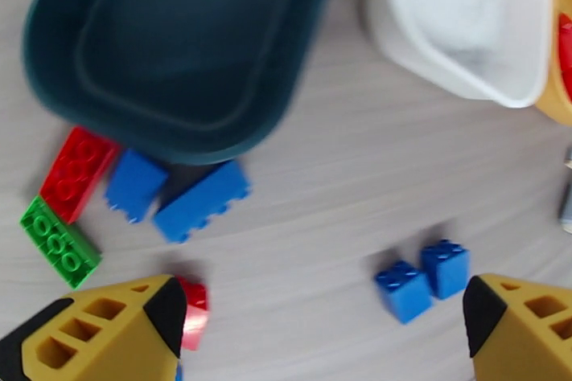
Assuming grippers parked at each side edge of the image and the closer one picks things up, will the left gripper pick up the dark teal bin at (174, 14)?
yes
If each half of the frame held a separate inventory, which half's inventory, left or right, would be missing the dark teal bin at (174, 14)?
right
With pixel columns counted from the left edge, is the centre column minus the red lego at (85, 157)'s column negative or positive?
positive
In photo terms, if a rope tied to the red lego at (85, 157) is pulled leftwards, does the red lego at (85, 157) move away from the centre or toward the centre?
away from the centre
Reading the image from its top edge downward, does the blue brick at (402, 286) come after the red lego at (85, 157)?
yes
